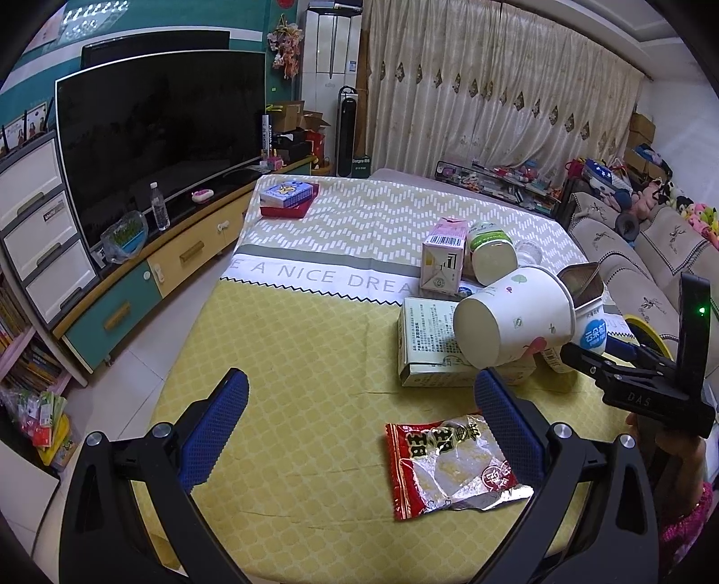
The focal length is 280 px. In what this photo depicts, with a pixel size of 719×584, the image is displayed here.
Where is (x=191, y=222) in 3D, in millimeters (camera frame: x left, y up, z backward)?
(818, 363, -1152)

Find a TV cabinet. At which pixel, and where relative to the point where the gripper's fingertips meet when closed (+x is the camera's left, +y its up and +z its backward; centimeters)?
(134, 279), offset (94.7, 10.8, -76.0)

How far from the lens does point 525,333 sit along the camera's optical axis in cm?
16.4

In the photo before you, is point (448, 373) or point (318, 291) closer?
point (448, 373)

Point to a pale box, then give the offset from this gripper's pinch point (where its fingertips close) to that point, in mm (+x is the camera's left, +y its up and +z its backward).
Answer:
[427,341], offset (-55, -1, -83)

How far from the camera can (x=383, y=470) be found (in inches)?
6.42

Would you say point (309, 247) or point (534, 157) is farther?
point (534, 157)

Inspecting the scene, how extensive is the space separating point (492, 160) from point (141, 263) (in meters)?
3.059

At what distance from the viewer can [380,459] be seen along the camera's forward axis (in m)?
0.169

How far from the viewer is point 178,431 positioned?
0.208ft

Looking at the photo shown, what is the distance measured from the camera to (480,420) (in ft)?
0.613

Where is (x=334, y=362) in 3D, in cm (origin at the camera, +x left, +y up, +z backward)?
(2.0, -5.5, -22.7)

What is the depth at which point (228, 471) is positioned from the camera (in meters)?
0.149

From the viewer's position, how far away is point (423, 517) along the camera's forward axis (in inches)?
5.38

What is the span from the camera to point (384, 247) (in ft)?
1.181

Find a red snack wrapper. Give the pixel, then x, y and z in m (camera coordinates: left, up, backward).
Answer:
(449, 462), at (-0.065, -0.118, -0.162)

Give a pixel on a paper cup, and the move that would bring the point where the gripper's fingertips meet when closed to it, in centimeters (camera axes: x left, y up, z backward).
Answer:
[512,324], offset (-10.4, 1.6, -3.3)

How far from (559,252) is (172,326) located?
56.57 inches

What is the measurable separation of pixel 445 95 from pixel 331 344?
2939 mm

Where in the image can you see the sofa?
(651, 251)

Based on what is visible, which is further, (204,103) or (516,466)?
(204,103)

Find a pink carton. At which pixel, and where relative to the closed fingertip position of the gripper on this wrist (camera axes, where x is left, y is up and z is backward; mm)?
[443, 263], offset (-83, 67, -129)

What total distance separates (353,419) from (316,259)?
0.197m
